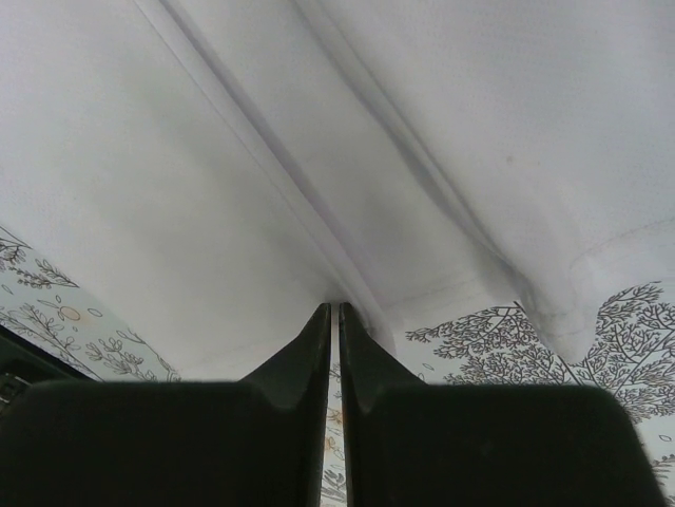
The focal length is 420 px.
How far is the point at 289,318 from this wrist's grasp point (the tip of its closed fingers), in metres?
0.020

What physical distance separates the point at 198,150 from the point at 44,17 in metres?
0.047

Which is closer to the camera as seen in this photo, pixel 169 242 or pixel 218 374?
pixel 169 242

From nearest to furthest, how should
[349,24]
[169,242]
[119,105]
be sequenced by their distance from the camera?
1. [349,24]
2. [119,105]
3. [169,242]

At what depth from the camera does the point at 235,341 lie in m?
0.171

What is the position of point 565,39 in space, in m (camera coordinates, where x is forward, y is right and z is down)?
(0.090, 0.050, -0.048)

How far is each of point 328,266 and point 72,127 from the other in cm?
8.8

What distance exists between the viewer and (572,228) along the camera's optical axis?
11.8cm

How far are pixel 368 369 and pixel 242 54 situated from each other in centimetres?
8.1

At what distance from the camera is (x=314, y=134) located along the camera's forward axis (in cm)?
11.3

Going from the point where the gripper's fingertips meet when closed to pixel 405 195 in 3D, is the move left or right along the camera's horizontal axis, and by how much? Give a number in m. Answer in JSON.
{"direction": "right", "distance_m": 0.021}

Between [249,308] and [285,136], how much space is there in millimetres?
72

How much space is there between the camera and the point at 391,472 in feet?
0.100

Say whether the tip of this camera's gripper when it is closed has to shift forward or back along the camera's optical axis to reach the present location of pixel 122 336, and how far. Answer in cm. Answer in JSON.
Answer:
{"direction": "forward", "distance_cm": 4.4}

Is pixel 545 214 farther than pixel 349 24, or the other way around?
pixel 545 214

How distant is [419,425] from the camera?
1.25 inches

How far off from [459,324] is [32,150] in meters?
0.154

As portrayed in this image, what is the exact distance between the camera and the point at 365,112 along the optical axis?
0.353 feet

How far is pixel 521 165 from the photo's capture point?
0.356ft

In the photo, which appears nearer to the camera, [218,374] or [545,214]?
[545,214]

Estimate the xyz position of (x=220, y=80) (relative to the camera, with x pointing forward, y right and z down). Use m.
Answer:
(0.107, -0.030, -0.046)

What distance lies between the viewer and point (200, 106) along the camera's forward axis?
0.112 meters

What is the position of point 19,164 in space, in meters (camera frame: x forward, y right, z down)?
(0.131, -0.102, -0.030)

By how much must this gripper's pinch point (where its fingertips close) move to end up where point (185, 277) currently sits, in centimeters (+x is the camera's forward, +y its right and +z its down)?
(0.3, -5.5, -1.2)

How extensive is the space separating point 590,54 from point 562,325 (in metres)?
0.082

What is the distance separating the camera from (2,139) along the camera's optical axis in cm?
12.6

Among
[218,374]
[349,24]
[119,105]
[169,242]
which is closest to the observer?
[349,24]
